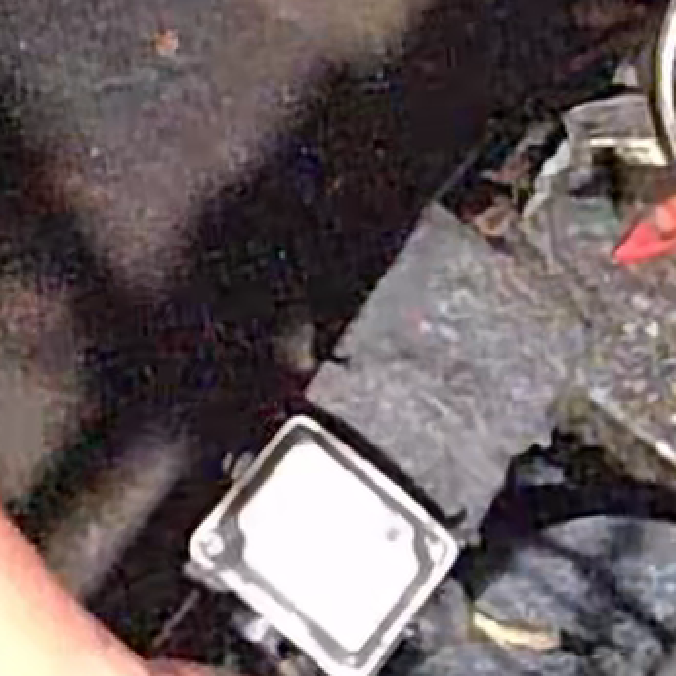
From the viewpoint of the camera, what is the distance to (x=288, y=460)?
0.606 m

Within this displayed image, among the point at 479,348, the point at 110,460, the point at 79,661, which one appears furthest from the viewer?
the point at 110,460

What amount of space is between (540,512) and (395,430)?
0.284 m

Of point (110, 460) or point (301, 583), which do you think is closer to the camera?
point (301, 583)

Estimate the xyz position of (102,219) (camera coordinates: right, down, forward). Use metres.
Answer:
(-0.226, -0.113, 1.426)

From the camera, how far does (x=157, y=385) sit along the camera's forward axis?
1.397 metres

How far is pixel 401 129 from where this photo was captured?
1.456 meters

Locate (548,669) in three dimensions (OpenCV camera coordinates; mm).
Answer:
(126, 198, 919)

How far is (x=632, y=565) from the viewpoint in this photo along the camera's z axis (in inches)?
36.39

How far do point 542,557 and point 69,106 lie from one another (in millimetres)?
724

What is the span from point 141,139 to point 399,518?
2.968 ft

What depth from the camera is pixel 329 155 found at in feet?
4.766

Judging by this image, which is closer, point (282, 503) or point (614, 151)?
point (282, 503)

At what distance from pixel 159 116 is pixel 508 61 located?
1.142ft

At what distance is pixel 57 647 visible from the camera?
0.464 m

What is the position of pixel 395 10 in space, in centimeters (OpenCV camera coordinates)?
(5.8, -32.8, 147.7)

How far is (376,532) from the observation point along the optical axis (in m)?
0.597

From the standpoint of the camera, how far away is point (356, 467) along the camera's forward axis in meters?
0.608

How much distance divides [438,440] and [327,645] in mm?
115

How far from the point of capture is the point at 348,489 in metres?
0.600

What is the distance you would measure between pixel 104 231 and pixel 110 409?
172 mm

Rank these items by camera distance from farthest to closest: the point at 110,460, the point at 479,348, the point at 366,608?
the point at 110,460 > the point at 479,348 > the point at 366,608

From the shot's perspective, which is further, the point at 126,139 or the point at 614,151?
the point at 126,139
